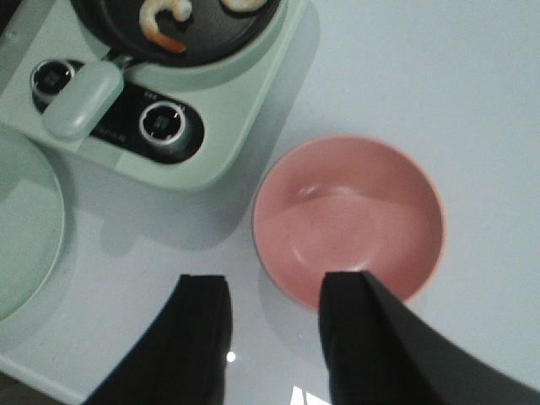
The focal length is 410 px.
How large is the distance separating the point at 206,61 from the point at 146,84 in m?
0.048

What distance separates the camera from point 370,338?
8.3cm

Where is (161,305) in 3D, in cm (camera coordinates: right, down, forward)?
(-8.7, 9.3, 34.3)

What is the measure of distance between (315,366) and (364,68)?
259mm

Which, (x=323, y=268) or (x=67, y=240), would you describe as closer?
(x=323, y=268)

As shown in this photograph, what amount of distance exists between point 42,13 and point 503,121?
390mm

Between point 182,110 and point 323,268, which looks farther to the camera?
point 323,268

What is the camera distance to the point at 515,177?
13.97 inches

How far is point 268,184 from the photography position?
1.014 ft

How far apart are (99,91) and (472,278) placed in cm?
31.5

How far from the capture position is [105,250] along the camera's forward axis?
0.351m

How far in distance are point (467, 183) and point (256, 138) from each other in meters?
0.183

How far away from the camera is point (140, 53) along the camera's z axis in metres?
0.304

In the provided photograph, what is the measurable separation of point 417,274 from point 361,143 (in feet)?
0.326

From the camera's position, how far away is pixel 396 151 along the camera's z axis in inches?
11.74

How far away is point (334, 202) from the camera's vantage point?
33.3 cm

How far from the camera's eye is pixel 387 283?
298 millimetres

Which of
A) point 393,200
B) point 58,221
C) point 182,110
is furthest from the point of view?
point 58,221

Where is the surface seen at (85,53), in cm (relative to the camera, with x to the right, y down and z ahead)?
(-13.8, -10.6, 31.9)

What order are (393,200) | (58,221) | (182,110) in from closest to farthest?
(182,110), (393,200), (58,221)

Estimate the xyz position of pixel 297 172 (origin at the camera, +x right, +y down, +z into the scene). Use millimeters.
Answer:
(23, -15, 312)

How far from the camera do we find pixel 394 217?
31.9cm
